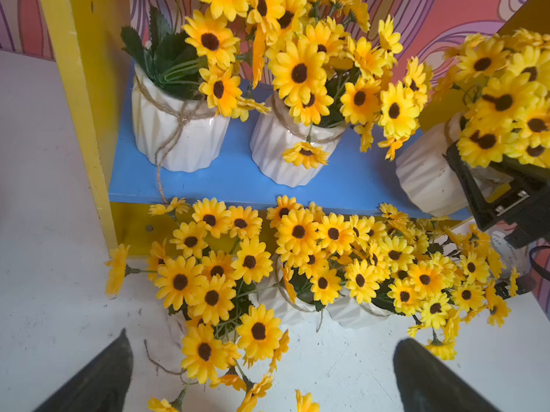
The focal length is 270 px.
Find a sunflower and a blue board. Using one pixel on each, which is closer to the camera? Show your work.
Sunflower: at (399, 123), depth ≈ 19.9 cm
Blue board: at (356, 182), depth ≈ 35.3 cm
Compare the depths: 19.9 < 35.3
Closer to the camera: sunflower
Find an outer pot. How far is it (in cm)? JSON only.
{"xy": [194, 151], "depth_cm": 24.9}
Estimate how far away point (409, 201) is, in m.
0.370
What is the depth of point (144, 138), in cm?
24.1
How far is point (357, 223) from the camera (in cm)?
28.0
